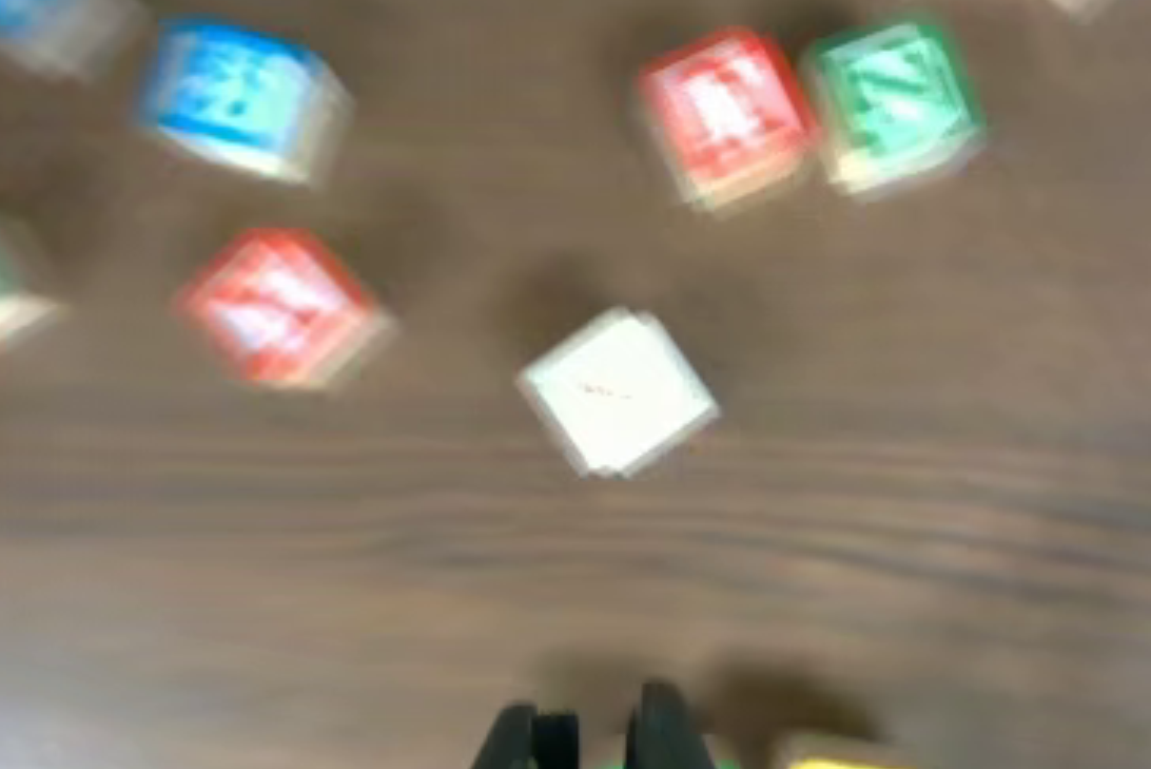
To slide the red-edged block at (728, 112) until it touches the blue cube at (241, 102), which way, right or left, must the red-edged block at (728, 112) be pushed as seen in the image?
left
Scanning sideways across the image, starting from which edge, right or left, would the green-lettered block at (896, 102) turn up later?
left
With pixel x increasing to the right, is the green-lettered block at (896, 102)'s x-coordinate minus the image centre's x negative or positive?
positive
If my eyes are on the blue cube at (241, 102) and I'm where the camera is, should I glance left or right to spot the red-edged block at (728, 112)?
right
